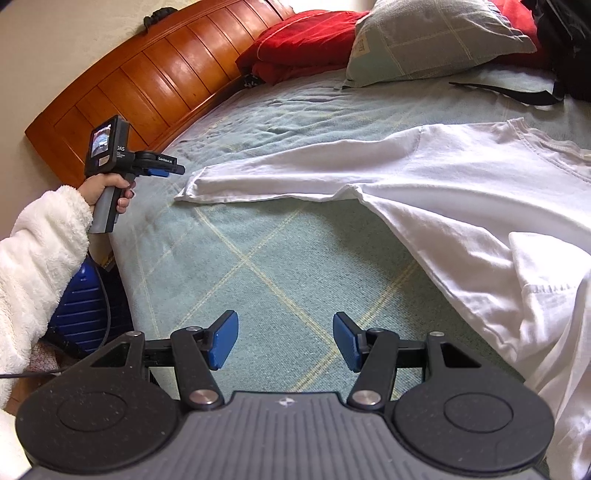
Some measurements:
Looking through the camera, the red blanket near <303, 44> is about 69.5 centimeters away.
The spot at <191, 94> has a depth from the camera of 102.9 centimeters.
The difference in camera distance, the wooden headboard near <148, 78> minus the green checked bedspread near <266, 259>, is 60.0 centimeters.
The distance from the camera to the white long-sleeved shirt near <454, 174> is 23.9 centimeters.
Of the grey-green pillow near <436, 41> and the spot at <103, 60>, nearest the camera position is the grey-green pillow near <436, 41>.
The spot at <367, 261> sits 23.1 centimeters from the camera.
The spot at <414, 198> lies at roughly 24.2 centimeters from the camera.
